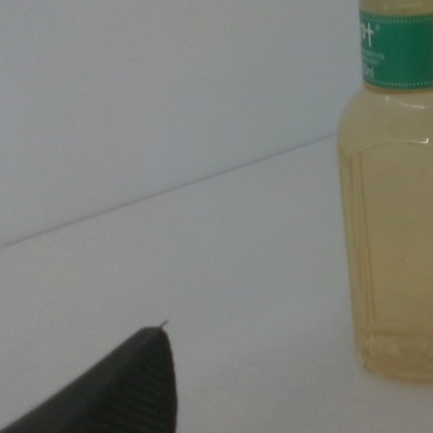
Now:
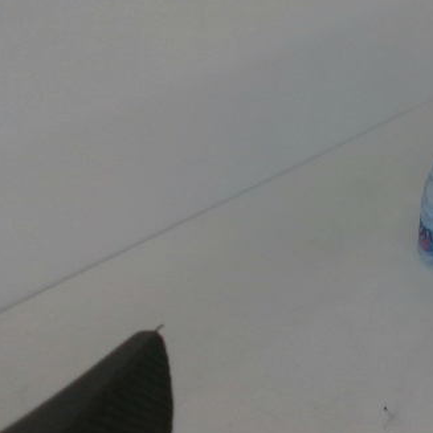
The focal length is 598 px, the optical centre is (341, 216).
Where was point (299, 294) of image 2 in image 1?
hidden
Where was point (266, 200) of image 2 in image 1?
hidden
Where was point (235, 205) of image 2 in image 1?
[315, 148]
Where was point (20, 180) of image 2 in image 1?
out of view
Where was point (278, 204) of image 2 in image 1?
hidden
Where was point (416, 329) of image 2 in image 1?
out of view
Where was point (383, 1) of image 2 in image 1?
out of view
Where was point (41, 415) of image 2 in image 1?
on the gripper
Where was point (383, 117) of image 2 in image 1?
out of view
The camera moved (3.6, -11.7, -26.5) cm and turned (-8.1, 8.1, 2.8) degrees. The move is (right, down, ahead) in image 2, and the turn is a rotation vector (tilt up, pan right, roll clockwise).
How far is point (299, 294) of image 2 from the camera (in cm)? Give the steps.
Match in image 1: hidden, so can't triangulate
Depth ≈ 65.1 cm
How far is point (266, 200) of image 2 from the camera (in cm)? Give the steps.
Match in image 1: hidden, so can't triangulate
Depth ≈ 77.7 cm
